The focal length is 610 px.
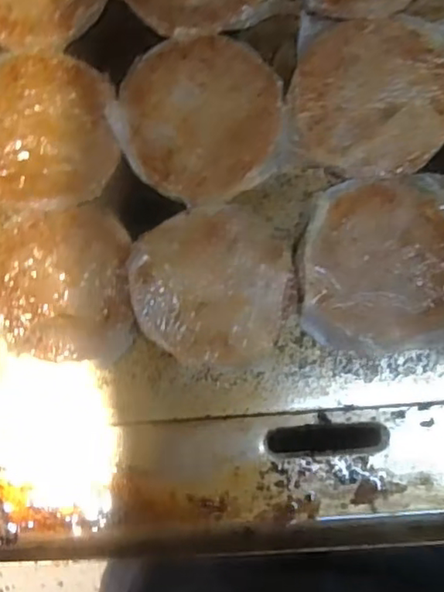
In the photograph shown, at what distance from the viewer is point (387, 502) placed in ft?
1.317

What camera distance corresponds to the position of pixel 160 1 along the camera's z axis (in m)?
0.410

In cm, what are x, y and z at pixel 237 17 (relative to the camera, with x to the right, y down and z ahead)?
(0.8, -17.8, 41.0)

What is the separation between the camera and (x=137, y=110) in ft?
1.318

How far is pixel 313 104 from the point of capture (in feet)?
1.325

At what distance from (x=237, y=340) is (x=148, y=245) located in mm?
83

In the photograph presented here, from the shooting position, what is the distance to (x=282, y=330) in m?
0.398

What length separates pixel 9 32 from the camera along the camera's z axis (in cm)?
40.8

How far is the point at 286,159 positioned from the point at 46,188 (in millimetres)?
157

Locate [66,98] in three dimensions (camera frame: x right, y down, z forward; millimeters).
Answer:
(-103, -128, 403)

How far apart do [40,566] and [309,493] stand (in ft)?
3.950

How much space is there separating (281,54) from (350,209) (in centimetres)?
11.5

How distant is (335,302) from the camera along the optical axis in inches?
15.26

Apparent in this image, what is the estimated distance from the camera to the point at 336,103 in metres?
0.404

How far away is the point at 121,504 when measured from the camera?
0.402 metres

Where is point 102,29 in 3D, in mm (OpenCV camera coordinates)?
(-83, -181, 426)

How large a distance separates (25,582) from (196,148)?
1.322 m

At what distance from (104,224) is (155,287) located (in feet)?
0.180
